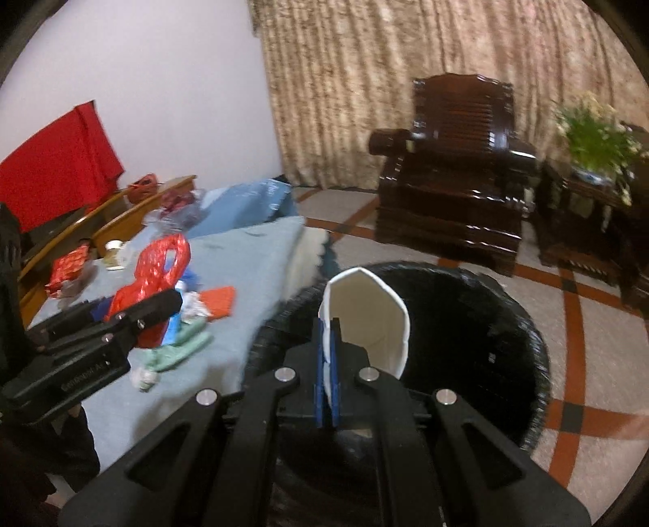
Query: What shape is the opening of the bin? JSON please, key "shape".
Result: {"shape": "round"}
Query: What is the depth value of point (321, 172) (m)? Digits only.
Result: 2.35
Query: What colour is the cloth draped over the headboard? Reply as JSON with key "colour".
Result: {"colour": "red"}
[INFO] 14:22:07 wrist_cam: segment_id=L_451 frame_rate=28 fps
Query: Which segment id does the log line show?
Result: L_451
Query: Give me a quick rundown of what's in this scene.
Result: A gripper holds a whitish item over a round bin lined with a black bag. To the left is a bed with a light blue cover and assorted small items and packets on it, with a red cloth over the headboard. Behind are a dark wooden armchair, a plant on a side table, and a patterned curtain.
